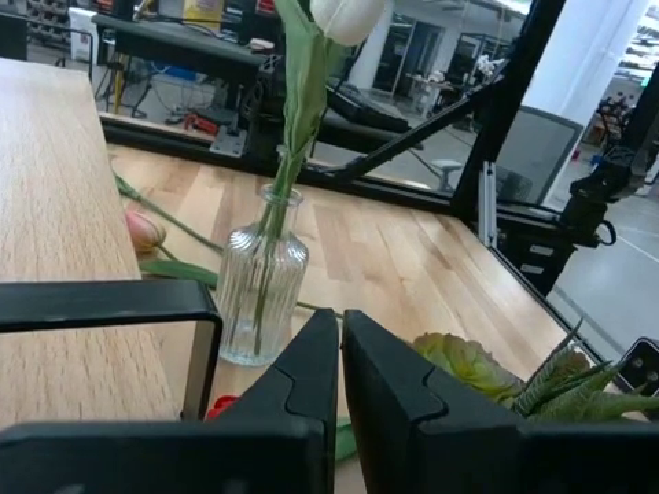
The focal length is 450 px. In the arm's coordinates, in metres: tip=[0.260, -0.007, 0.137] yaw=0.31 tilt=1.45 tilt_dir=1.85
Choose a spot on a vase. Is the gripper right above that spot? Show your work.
Vase: pixel (264, 253)
Going straight down, the gripper lands at: (323, 379)
Error right in the picture ~ -0.017 m
Error up in the picture ~ 0.188 m
Picture right, in the arm's axes = (cos(yaw), sin(yaw)) = (cos(0.31), sin(0.31)) = (0.952, 0.305)
Picture up, in the arm's axes = (-sin(yaw), cos(yaw)) = (-0.305, 0.952)
Move = error right * picture right + error up * picture up = -0.017 * (0.952, 0.305) + 0.188 * (-0.305, 0.952) = (-0.074, 0.174) m
Goal = tip + move = (0.260, -0.007) + (-0.074, 0.174) = (0.186, 0.167) m
Distance to move = sqrt((-0.074)**2 + 0.174**2) = 0.189 m
Lined up (within 0.02 m)? 0.189 >= 0.02, so no
